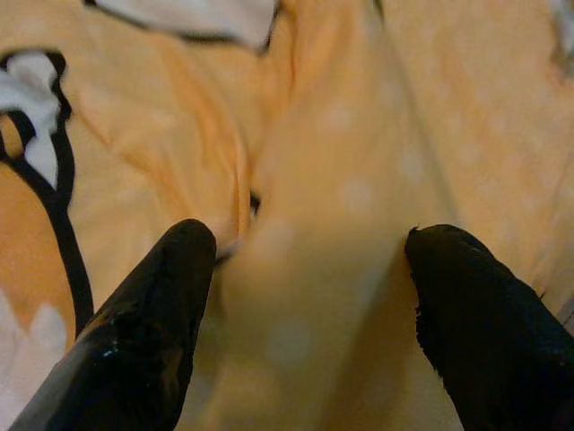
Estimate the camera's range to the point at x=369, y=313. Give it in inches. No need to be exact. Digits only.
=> 4
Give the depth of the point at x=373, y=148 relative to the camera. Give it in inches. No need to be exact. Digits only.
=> 5
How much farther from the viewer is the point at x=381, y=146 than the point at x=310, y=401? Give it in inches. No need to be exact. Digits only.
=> 1
